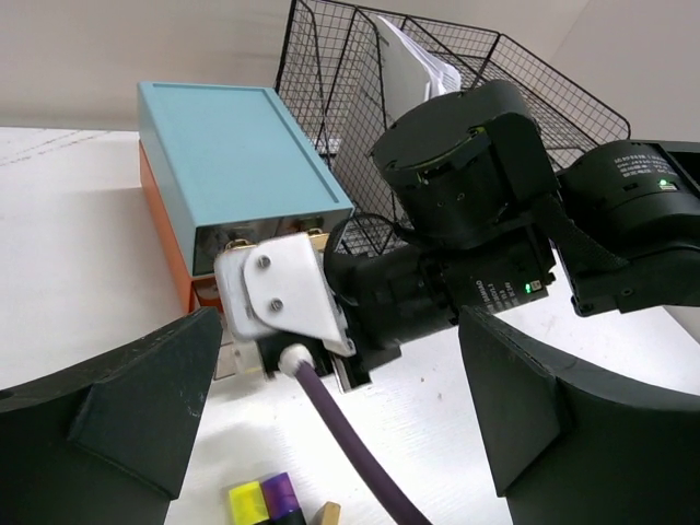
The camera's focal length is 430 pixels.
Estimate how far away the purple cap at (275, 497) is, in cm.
34.4
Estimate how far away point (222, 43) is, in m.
0.615
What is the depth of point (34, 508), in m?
0.067
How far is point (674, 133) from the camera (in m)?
0.738
